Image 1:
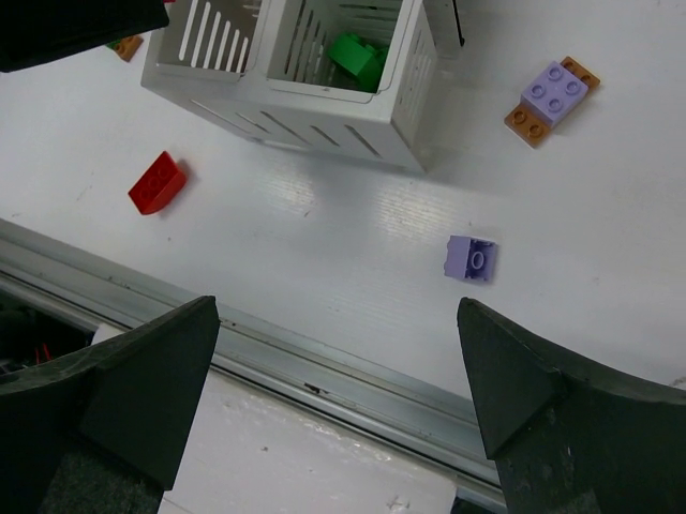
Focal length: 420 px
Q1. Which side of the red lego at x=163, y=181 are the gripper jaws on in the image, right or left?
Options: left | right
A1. right

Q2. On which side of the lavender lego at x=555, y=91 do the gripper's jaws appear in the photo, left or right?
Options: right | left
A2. left

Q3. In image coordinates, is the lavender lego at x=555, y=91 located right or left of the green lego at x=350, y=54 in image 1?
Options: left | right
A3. right

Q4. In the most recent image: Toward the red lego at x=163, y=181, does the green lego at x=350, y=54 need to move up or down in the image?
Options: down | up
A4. down

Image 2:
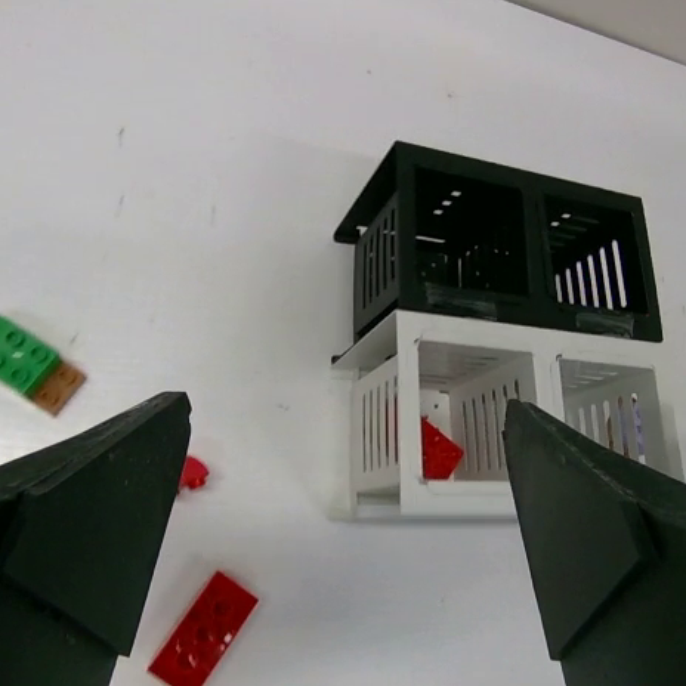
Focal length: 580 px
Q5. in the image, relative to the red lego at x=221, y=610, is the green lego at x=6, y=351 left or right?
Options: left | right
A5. left

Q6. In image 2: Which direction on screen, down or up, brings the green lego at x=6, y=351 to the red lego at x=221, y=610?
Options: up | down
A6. down

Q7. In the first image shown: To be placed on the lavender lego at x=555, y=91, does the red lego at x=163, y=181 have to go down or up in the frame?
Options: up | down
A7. up

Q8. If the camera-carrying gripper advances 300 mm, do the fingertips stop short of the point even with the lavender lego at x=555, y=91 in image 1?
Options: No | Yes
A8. No

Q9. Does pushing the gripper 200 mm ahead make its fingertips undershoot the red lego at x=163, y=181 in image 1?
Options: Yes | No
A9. Yes

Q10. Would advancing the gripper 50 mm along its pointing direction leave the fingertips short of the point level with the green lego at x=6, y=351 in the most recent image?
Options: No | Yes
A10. Yes

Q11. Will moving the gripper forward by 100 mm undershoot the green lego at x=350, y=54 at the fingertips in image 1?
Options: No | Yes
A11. Yes

